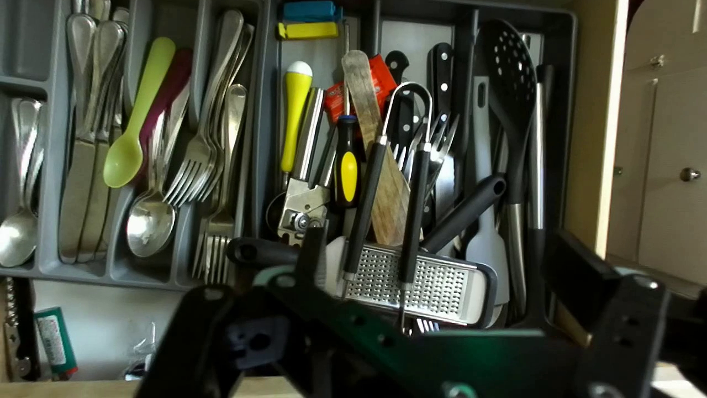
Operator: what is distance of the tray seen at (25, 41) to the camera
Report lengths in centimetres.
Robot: 40.9
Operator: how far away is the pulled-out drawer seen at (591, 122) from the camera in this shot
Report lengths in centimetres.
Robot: 41.0
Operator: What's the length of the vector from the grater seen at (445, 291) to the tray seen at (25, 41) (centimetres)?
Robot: 49.0
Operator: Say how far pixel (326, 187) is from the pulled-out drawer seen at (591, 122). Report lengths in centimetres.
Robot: 27.8
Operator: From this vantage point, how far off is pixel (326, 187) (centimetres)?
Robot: 42.7
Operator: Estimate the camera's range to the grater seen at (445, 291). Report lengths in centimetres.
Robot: 40.2
